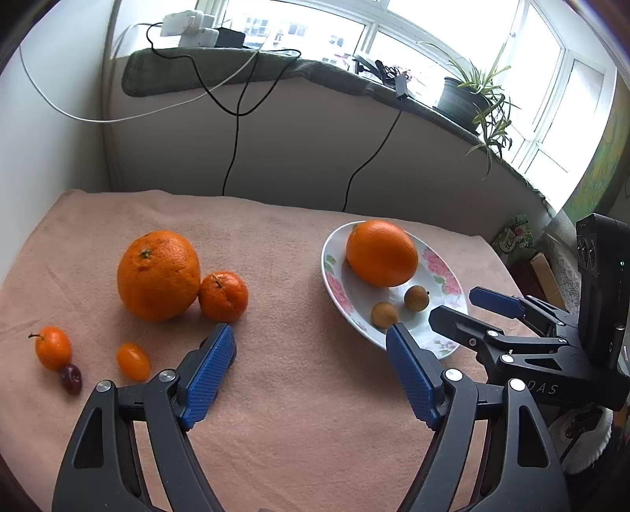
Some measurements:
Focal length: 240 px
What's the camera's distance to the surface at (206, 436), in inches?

4.7 in

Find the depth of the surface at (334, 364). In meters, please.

0.188 m

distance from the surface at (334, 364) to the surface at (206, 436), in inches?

4.6 in

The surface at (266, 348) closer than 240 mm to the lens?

yes

